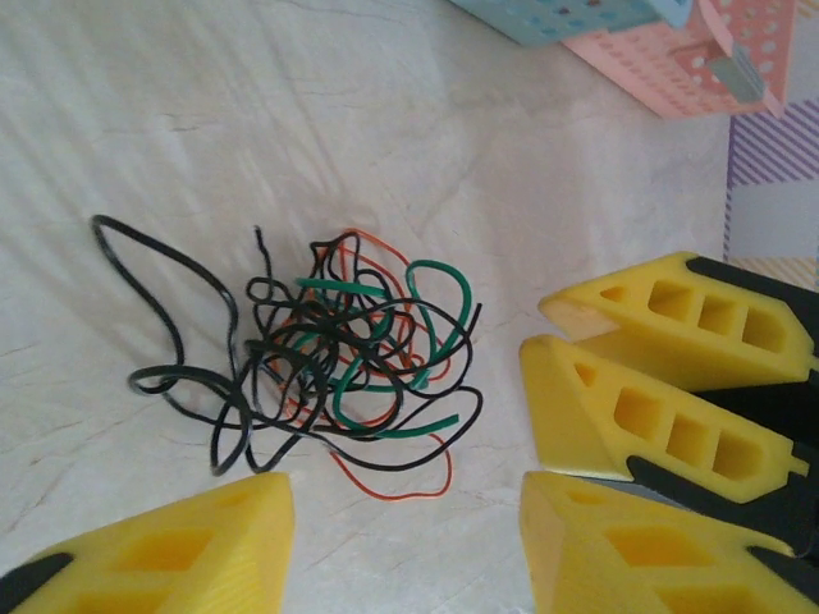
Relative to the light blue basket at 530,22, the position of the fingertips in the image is lower.
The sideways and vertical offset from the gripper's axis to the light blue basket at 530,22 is 0.06 m right and 0.09 m up.
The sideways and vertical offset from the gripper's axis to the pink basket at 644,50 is 0.14 m right and 0.08 m up.
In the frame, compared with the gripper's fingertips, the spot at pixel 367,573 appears lower.
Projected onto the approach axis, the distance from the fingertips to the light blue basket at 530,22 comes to 0.22 m.
